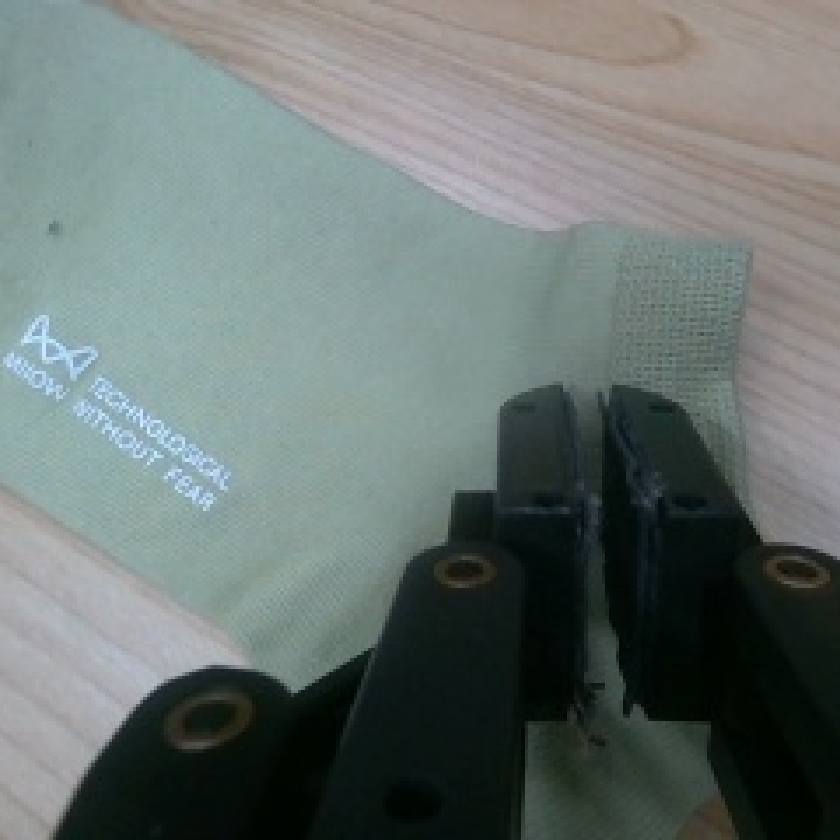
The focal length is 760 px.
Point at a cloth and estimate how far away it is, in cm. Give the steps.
Position in the image: (187, 320)
Opposite edges: (158, 584), (325, 134)
Apparent size = √((325 - 158)² + (584 - 134)²) = 480 px
True size ≈ 8.0 cm
Depth = focal length · true size / apparent size = 760 · 8.0 / 480 = 12.7 cm
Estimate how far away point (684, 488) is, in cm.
7.6
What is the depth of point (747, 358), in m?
0.112
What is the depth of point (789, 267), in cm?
12.2
